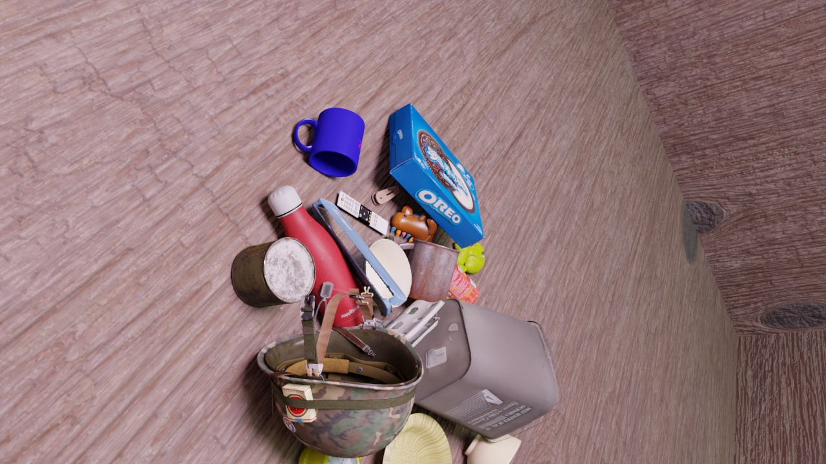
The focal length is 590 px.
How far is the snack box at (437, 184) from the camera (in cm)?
114.6
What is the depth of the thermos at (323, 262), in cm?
89.3
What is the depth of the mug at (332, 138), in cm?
96.7
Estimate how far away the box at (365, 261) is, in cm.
90.6
